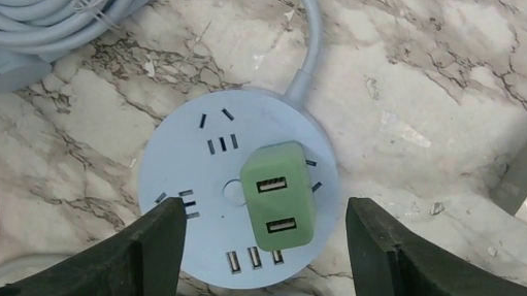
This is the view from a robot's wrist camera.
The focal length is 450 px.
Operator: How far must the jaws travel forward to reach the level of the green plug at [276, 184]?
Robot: approx. 2.9 cm
